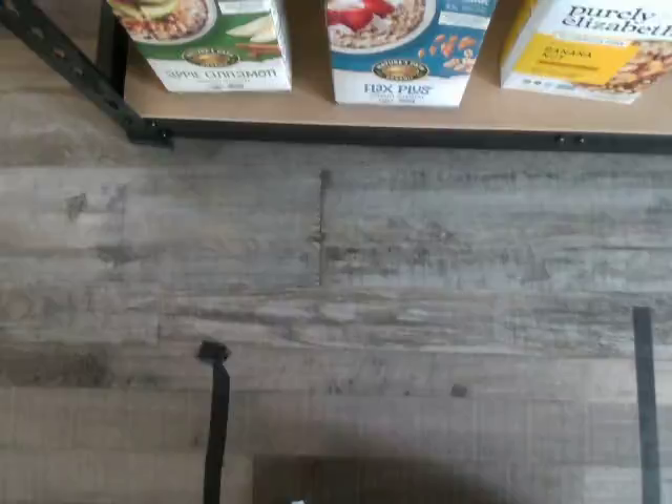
**Question:** If I drew a straight line from the tan shelf board at (307, 100) to pixel (509, 170), how long would it be? Report lengths in cm. Don't use digits.
**Answer:** twenty-four centimetres

**Question:** If I drew a straight line from pixel (433, 227) to pixel (299, 137), how long would it be? Report lengths in cm. Don't use digits.
**Answer:** eighteen centimetres

**Question:** If I drew a straight line from pixel (292, 449) to pixel (69, 235), how long would it be? Report lengths in cm. Don't use digits.
**Answer:** thirty-five centimetres

**Question:** If I drew a straight line from pixel (344, 182) to pixel (27, 218), how long would it be? Report lengths in cm. Don't use digits.
**Answer:** thirty-seven centimetres

**Question:** how about pixel (27, 218), is it farther than 100 centimetres from the camera
Return a boolean.
**Answer:** false

**Question:** The tan shelf board at (307, 100) — depth? Report lengths in cm. Don't use digits.
**Answer:** sixty-five centimetres

**Question:** Checking: how far is pixel (344, 182) from my camera right now? Report lengths in cm. Don't use digits.
**Answer:** seventy-two centimetres

**Question:** Depth reading at pixel (299, 137)? Report lengths in cm. Don't use digits.
**Answer:** seventy centimetres

